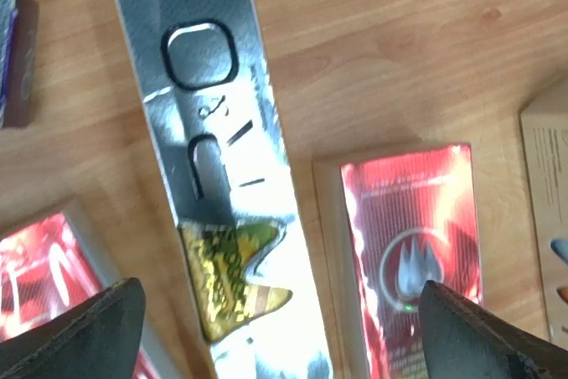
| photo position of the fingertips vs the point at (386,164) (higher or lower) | lower |
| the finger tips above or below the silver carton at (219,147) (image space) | below |
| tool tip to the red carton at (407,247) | 0.088 metres |
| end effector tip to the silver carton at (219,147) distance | 0.070 metres |
